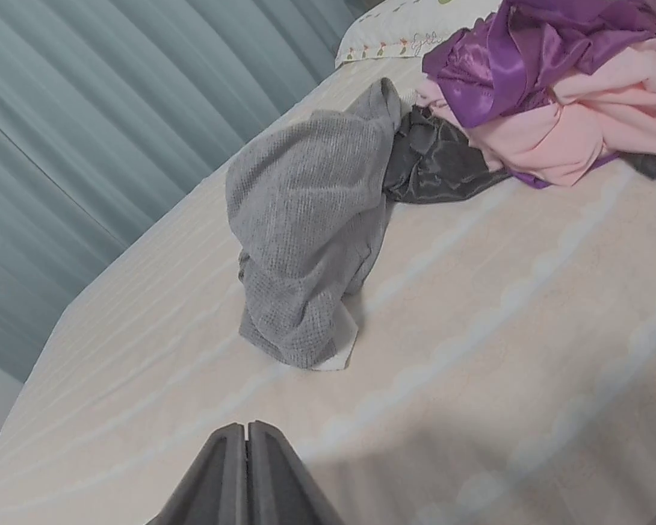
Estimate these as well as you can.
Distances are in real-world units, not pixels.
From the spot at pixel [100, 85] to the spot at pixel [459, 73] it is 137.8 centimetres.
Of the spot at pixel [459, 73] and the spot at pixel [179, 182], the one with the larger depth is the spot at pixel [179, 182].
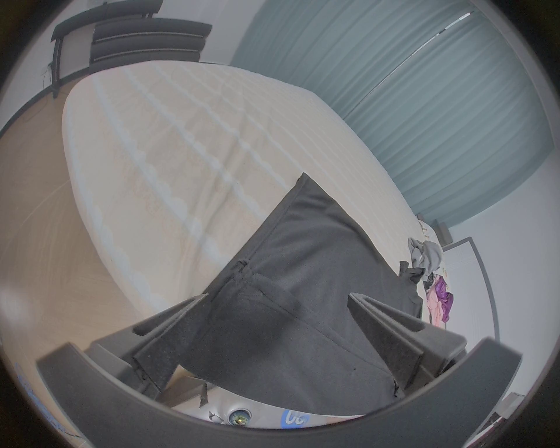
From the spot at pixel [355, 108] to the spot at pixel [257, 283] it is 167.8 centimetres.
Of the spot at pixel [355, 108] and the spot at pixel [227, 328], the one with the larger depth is the spot at pixel [355, 108].
